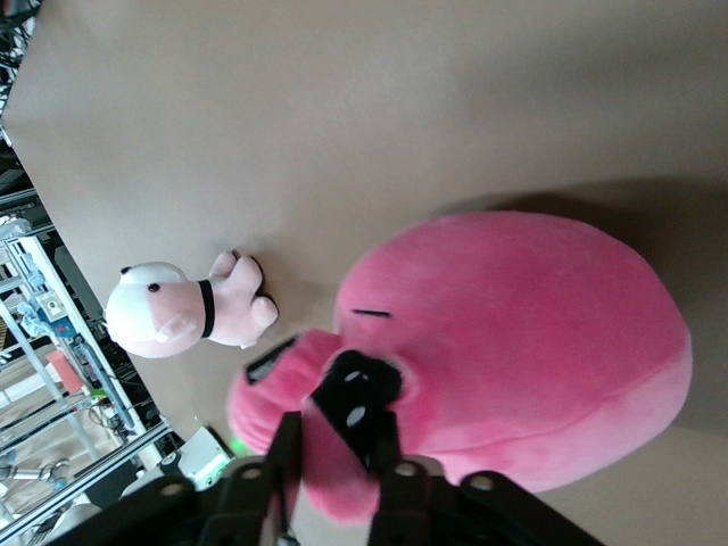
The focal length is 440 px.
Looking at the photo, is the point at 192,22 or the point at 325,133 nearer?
the point at 325,133

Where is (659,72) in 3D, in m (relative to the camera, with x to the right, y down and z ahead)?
(0.133, -0.092, 0.198)

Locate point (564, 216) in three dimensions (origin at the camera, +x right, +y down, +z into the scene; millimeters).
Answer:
(116, -34, 257)

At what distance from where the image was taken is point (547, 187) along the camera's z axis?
257 mm

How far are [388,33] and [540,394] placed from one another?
239 mm

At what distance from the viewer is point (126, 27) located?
20.68 inches

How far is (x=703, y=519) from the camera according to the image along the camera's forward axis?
0.933ft

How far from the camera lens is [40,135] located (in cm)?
109.3

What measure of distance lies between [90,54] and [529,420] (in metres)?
0.765

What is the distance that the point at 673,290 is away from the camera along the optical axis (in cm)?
23.4

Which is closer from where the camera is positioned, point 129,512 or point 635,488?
point 129,512

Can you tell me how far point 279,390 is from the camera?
186 mm

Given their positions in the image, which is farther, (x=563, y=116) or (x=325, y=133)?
(x=325, y=133)

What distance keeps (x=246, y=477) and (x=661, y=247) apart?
0.228 m

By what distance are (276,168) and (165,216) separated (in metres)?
0.370

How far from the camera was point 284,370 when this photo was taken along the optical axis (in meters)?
0.190

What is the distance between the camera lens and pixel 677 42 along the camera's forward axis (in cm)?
18.9

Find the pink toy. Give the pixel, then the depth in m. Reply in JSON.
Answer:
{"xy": [523, 331], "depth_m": 0.177}
